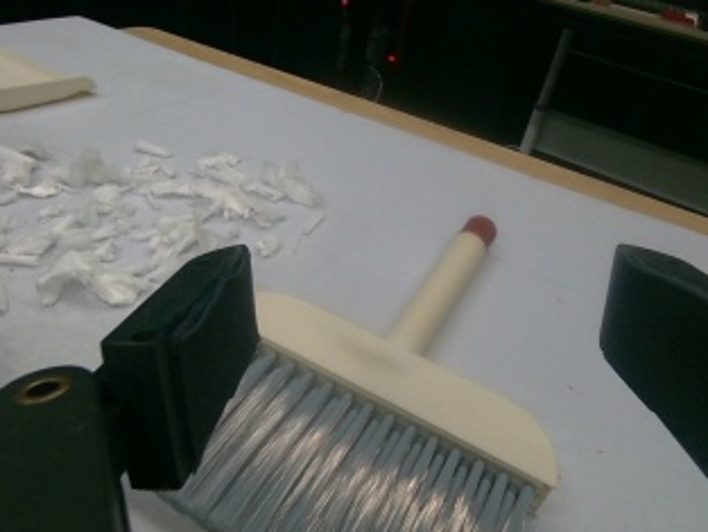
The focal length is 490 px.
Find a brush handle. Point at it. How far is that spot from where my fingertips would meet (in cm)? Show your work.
Where the fingertips would meet: pixel (429, 288), depth ≈ 11.2 cm
Brush handle: pixel (421, 318), depth ≈ 26.4 cm
Ahead = object depth - fingertip depth = 26.4 - 11.2 = 15.2 cm
Right of the fingertips ≈ 0.8 cm
Down from the fingertips ≈ 2.5 cm
Distance = sqrt(ahead^2 + right^2 + down^2) = sqrt(15.2^2 + 0.8^2 + 2.5^2) = 15.4 cm
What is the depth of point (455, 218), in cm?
37.0
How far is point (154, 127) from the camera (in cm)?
40.6
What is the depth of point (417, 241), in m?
0.336
